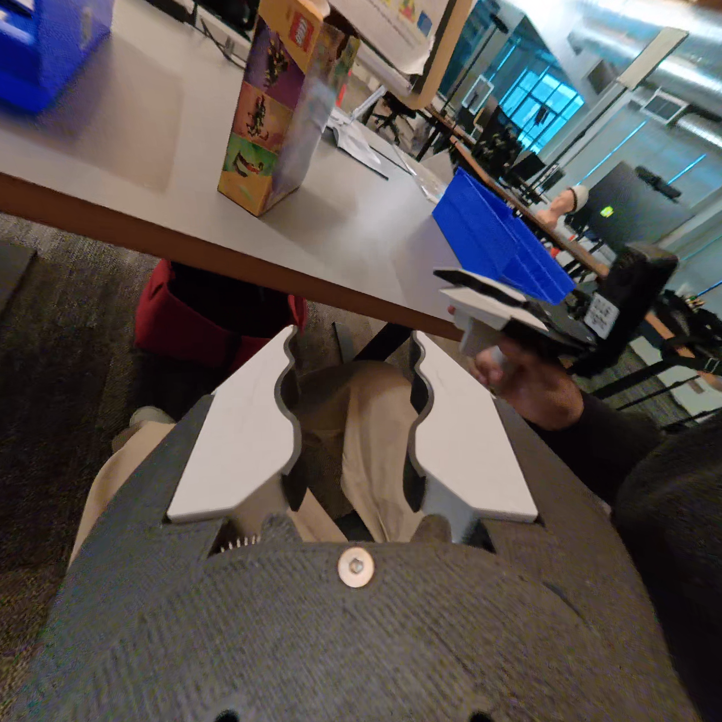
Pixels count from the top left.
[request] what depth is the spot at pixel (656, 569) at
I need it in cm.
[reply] approximately 22.3 cm
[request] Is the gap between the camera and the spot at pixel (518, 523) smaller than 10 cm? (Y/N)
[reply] Y
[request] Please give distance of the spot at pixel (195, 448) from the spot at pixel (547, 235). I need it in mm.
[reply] approximately 3672 mm
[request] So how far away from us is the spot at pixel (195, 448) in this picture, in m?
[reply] approximately 0.075 m
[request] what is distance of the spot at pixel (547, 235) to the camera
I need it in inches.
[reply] approximately 117.1 in
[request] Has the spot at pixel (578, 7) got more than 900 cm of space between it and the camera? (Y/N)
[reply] N
